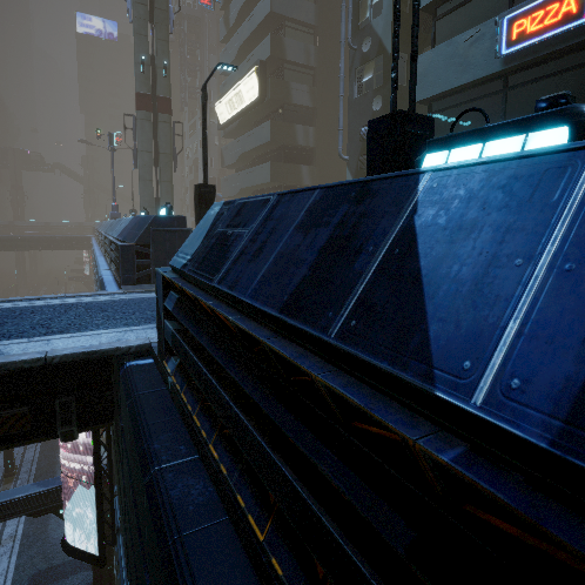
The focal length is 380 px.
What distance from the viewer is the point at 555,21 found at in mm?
8260

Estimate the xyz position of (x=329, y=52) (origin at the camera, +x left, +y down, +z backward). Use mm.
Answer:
(-2943, -19008, -28410)

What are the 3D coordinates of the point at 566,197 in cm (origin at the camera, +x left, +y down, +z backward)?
(-81, -28, -105)

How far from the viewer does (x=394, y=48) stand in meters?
4.37

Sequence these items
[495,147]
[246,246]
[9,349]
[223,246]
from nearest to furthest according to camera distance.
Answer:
[495,147] → [246,246] → [223,246] → [9,349]

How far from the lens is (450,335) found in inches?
43.3

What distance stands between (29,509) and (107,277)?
26.3 feet

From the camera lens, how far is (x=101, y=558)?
35.3 feet

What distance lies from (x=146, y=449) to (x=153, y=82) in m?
26.6

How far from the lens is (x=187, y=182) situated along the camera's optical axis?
62577mm

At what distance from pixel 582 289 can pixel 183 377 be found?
3.62 metres

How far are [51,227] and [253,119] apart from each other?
6767 centimetres

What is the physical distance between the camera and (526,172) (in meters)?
1.22

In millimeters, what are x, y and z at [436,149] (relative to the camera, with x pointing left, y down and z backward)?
(-1125, -1119, -2813)

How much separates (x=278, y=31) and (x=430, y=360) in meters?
33.4

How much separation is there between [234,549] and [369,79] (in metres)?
18.8

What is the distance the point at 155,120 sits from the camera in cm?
2441

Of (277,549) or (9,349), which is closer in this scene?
(277,549)

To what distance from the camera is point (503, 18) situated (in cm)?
932

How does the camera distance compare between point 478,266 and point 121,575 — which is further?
point 121,575

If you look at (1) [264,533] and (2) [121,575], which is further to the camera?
(2) [121,575]

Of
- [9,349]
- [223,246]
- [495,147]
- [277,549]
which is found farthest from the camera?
[9,349]

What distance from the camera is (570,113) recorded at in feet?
6.49
